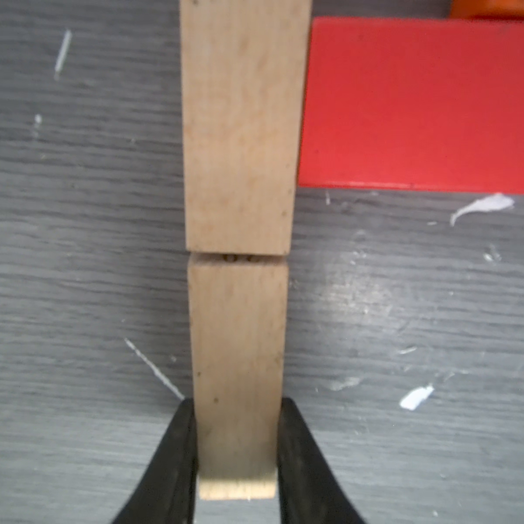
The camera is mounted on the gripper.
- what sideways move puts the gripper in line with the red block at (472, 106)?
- About 1.9 in to the right.
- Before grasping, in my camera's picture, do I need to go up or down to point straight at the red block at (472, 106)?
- Should be up.
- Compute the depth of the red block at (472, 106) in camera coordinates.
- The camera is 2.3 in from the red block at (472, 106).
